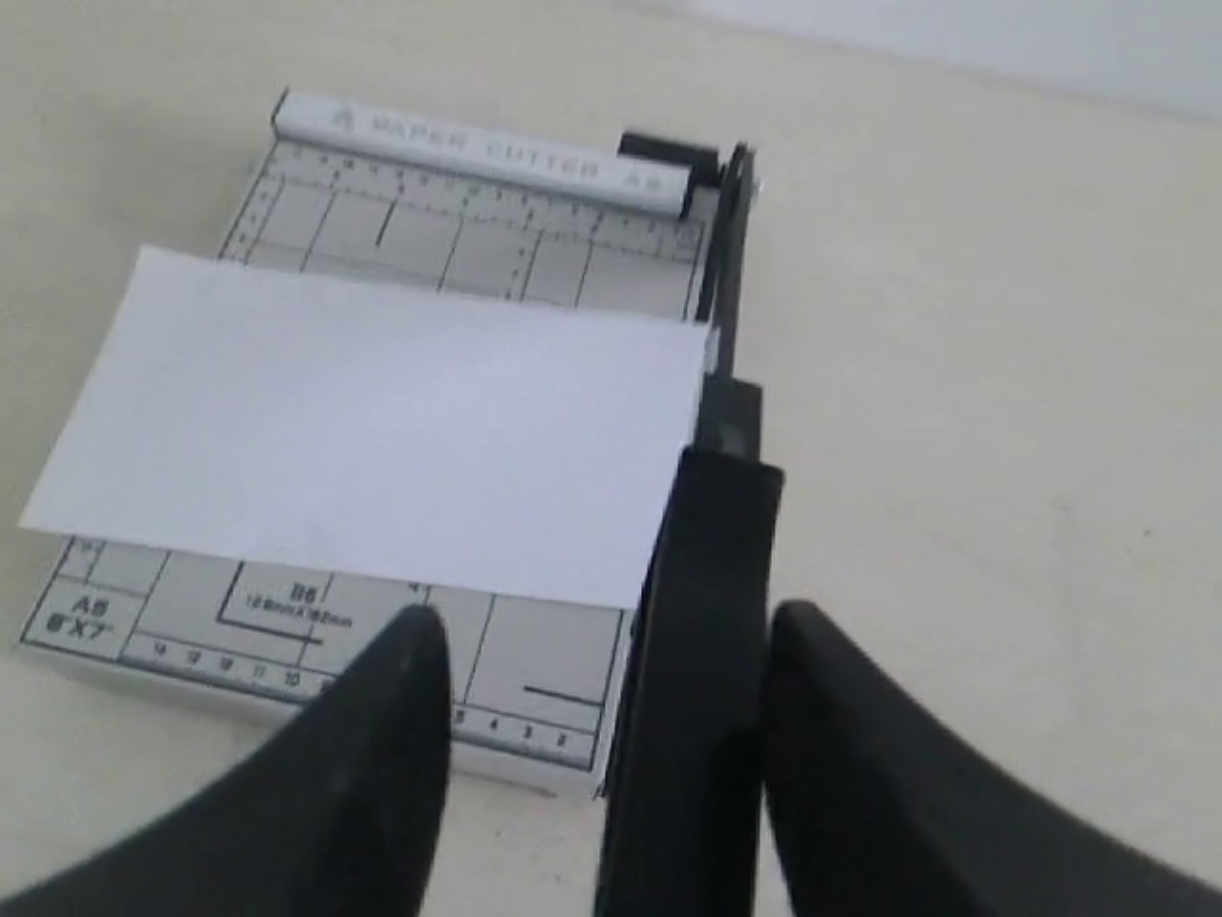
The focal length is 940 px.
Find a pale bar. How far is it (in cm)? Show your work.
Position in the image: (478, 149)
Endpoints: (275, 114), (686, 194)
Size in the image = sqrt((686 - 275)^2 + (194 - 114)^2) = 419 px
True size ≈ 17.3 cm
Distance from the camera = focal length * true size / size in the image = 940 * 17.3 / 419 = 38.8 cm
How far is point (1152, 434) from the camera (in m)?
0.385
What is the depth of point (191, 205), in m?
0.420
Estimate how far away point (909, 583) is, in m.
0.348
